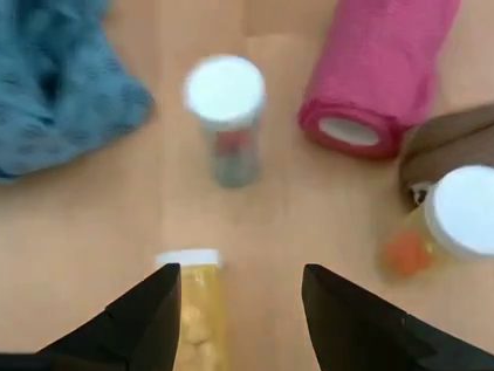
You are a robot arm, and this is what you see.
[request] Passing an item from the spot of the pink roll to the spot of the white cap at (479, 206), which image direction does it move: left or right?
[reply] right
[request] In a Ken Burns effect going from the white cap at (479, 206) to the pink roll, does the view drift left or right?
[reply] left
